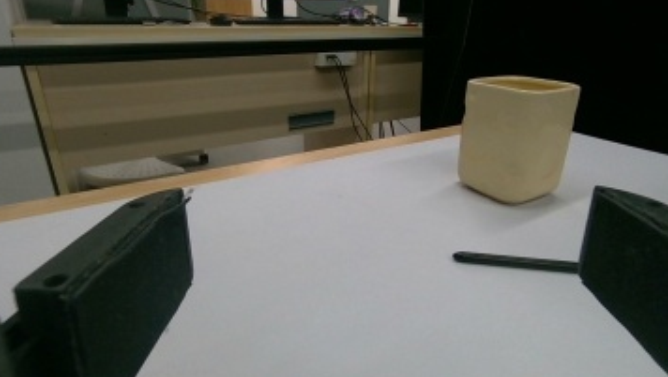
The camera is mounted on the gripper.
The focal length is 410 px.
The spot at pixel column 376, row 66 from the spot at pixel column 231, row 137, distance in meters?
0.67 meters

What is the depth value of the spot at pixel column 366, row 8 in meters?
2.17 meters

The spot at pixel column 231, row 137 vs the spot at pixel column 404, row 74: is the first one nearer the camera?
yes

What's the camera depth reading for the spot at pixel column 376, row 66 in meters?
1.71 meters

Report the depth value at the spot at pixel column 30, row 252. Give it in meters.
0.31 meters

